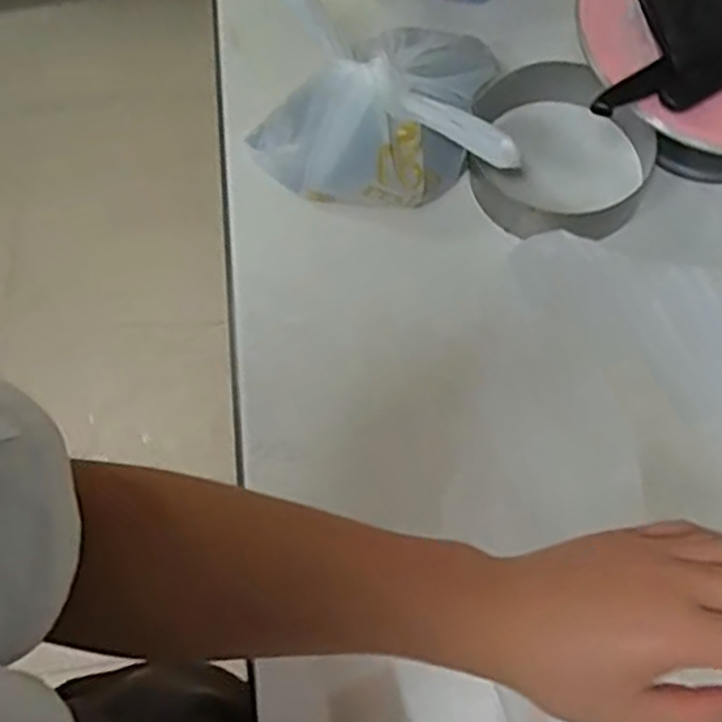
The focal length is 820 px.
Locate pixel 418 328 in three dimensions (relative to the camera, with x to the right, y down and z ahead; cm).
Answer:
(4.9, -2.8, 67.6)

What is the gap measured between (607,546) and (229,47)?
26.91 inches

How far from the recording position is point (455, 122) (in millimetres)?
682

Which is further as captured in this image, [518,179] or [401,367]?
[518,179]

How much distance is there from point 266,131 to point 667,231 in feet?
1.32

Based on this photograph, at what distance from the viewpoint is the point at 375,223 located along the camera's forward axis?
2.529 feet

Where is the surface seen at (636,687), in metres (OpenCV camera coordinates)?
(0.123, 0.144, 0.364)

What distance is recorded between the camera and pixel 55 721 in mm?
283

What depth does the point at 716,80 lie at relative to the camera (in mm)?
632

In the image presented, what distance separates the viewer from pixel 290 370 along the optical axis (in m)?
0.73

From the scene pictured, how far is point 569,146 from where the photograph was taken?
80.5 cm

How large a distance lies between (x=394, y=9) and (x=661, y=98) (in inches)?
15.12

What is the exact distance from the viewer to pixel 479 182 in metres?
0.77

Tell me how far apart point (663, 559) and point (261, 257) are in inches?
20.13

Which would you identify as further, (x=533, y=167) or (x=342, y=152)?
(x=533, y=167)

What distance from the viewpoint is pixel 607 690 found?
36.7 centimetres

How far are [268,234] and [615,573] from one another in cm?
50.8

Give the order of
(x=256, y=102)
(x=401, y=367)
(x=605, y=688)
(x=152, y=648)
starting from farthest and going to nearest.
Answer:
1. (x=256, y=102)
2. (x=401, y=367)
3. (x=152, y=648)
4. (x=605, y=688)

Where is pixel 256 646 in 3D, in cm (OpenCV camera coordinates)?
(-4.9, 13.7, 41.7)

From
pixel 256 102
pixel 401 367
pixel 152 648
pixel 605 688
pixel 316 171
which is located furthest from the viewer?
pixel 256 102

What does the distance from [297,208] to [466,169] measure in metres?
0.17

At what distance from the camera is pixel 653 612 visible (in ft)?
1.21
